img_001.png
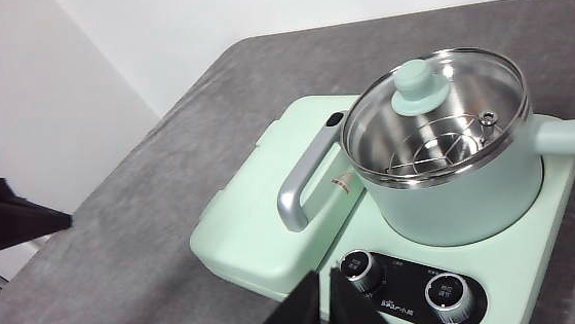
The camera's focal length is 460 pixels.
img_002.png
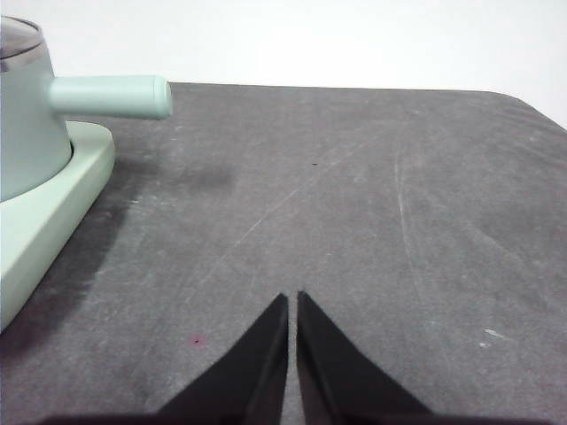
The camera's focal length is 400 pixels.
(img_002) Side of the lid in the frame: left.
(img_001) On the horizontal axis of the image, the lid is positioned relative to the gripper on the right.
